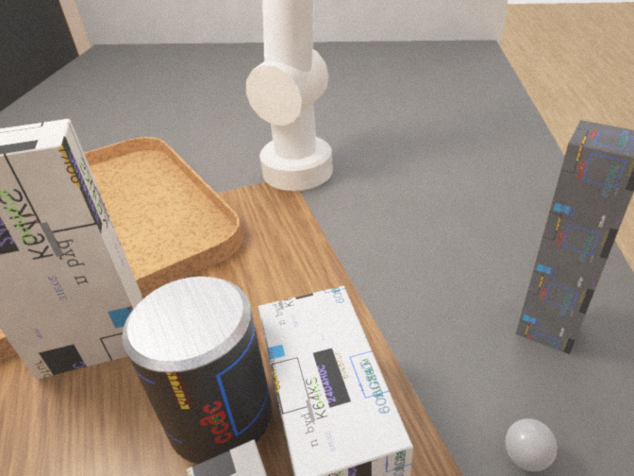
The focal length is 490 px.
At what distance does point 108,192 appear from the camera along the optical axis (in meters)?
0.616

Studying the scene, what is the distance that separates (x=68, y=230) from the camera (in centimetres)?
33.7

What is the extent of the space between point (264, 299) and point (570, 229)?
0.868 ft

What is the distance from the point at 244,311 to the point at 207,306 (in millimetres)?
23

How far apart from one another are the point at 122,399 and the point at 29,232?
14.2 cm

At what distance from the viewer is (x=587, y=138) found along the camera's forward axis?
29.6cm

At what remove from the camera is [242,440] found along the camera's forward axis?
329 mm

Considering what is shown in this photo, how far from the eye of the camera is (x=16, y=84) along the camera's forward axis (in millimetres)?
953

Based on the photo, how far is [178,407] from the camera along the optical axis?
293 millimetres

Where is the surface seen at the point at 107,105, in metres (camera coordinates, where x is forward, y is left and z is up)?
(0.835, 0.342, 0.217)

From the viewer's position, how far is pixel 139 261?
0.509m

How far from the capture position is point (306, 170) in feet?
1.890

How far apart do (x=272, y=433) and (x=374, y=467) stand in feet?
0.378

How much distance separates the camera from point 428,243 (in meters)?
0.505

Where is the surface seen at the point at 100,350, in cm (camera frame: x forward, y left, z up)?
(40.6, 17.1, -9.0)

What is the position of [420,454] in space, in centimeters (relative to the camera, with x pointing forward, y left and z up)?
(33.1, -7.0, -14.7)

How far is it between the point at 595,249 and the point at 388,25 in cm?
81.8
